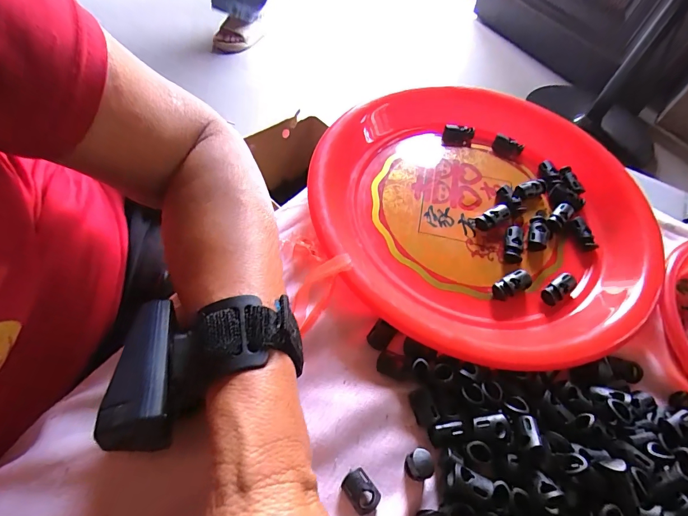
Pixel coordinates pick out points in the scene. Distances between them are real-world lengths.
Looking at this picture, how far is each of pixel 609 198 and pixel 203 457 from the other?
13.53 inches

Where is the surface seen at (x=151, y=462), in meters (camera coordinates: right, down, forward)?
(-0.099, 0.105, 0.190)

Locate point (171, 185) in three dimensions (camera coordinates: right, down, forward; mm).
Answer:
(-103, -43, 221)

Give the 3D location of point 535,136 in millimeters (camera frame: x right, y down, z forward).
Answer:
(173, -109, 335)

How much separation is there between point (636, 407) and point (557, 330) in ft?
0.198

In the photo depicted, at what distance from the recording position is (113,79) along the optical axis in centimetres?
18.6

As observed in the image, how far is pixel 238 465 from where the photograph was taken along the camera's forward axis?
137 mm

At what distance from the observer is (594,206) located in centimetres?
30.4

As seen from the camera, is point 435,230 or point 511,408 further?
point 435,230

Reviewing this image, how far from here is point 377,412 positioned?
0.706ft

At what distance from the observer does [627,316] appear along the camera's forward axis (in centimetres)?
23.9

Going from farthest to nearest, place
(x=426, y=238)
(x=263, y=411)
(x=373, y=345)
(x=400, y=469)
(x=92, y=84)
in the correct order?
(x=426, y=238) > (x=373, y=345) > (x=400, y=469) > (x=92, y=84) > (x=263, y=411)

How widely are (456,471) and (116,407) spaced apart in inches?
6.54

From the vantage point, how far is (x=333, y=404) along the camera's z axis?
0.214 m

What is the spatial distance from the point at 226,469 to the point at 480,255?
0.715 feet

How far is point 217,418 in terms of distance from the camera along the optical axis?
151 mm

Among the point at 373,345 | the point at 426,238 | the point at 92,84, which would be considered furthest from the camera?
the point at 426,238

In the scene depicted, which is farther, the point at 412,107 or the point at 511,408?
the point at 412,107

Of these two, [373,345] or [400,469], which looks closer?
[400,469]

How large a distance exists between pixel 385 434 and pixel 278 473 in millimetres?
89

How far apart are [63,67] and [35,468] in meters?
0.191

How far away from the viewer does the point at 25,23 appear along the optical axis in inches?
5.97

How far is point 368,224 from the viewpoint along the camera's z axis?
286 millimetres
